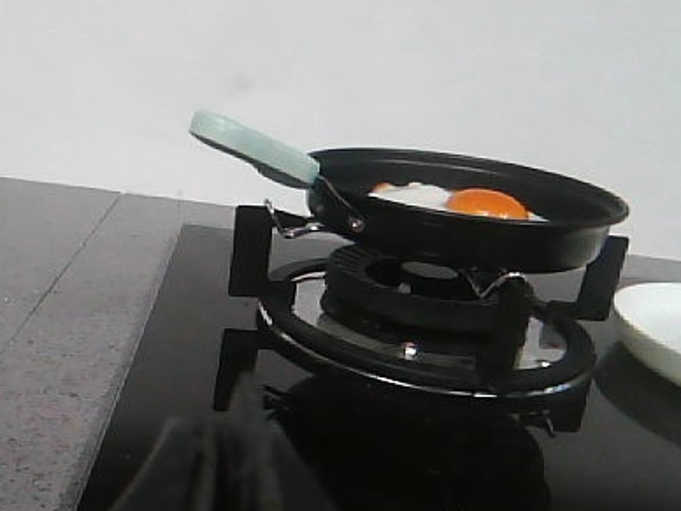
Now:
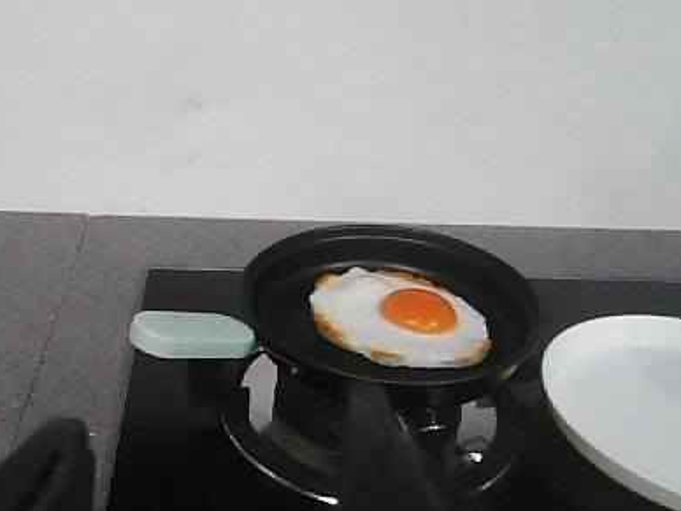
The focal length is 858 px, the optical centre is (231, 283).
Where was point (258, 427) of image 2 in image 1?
[304, 319]
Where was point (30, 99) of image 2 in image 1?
[81, 62]
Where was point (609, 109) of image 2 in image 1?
[661, 127]
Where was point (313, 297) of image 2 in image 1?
[371, 195]
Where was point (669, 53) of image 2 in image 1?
out of view
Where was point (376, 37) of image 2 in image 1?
[431, 29]
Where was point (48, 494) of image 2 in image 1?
on the gripper
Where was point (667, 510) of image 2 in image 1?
out of view
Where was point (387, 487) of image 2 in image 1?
on the gripper
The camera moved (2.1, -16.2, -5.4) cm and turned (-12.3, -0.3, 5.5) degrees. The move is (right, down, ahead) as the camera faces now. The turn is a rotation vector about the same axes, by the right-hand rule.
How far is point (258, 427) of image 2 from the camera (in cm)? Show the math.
In image 1: (304, 319)
Lens distortion: small
Without the rotation = (304, 319) rotated by (12.3, 0.3, -5.5) degrees = (304, 126)
Shift in y = 126 - 427 = -301 px
Pixels from centre = 126 - 283 = -157 px
Depth = (focal length * move down - pixels from centre * move ahead) / shift = (858 * (-16.2) - (-157) * (-5.4)) / (-301) = (-13899.6 - 847.8) / (-301) = -14747.4 / (-301) = 49.0 cm
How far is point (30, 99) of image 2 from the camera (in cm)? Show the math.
In image 1: (81, 62)
Lens distortion: small
Without the rotation = (81, 62) rotated by (12.3, 0.3, -5.5) degrees = (42, -132)
Shift in y = -132 - 99 = -231 px
Pixels from centre = -132 - 283 = -415 px
Depth = (focal length * move down - pixels from centre * move ahead) / shift = (858 * (-16.2) - (-415) * (-5.4)) / (-231) = (-13899.6 - 2241) / (-231) = -16140.6 / (-231) = 69.9 cm
